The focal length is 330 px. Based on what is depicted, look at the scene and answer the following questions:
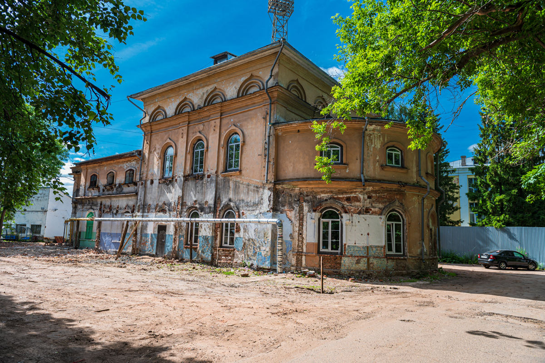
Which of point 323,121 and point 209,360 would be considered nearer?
point 209,360

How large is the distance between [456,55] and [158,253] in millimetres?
17642

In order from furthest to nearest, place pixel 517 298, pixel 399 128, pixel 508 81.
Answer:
pixel 399 128 → pixel 517 298 → pixel 508 81

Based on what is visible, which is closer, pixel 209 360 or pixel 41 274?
pixel 209 360

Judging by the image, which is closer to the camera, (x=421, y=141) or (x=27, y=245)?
(x=421, y=141)

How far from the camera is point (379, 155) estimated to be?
1437cm

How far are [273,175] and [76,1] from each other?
10474mm

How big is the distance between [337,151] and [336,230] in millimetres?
3438

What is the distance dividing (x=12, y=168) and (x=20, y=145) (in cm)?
48

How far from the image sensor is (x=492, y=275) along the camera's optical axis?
55.5 feet

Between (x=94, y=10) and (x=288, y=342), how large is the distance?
6.73 metres

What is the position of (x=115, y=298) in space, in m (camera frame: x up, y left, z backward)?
(-2.90, 3.90, -8.30)

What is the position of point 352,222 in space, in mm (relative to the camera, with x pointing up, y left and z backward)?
(-1704, -3304, -13875)

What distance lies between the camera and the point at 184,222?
18562 mm

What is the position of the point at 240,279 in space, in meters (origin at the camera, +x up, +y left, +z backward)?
(-3.69, 1.18, -12.56)

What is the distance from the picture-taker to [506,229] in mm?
23703

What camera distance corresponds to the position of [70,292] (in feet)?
29.0

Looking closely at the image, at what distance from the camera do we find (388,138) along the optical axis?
47.7 feet

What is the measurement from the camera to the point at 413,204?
14.7 meters

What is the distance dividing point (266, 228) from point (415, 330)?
30.8ft

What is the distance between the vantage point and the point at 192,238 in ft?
59.2

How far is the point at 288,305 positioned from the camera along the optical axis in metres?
8.34

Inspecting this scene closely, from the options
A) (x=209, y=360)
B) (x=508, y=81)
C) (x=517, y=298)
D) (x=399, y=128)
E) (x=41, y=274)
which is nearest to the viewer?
(x=209, y=360)
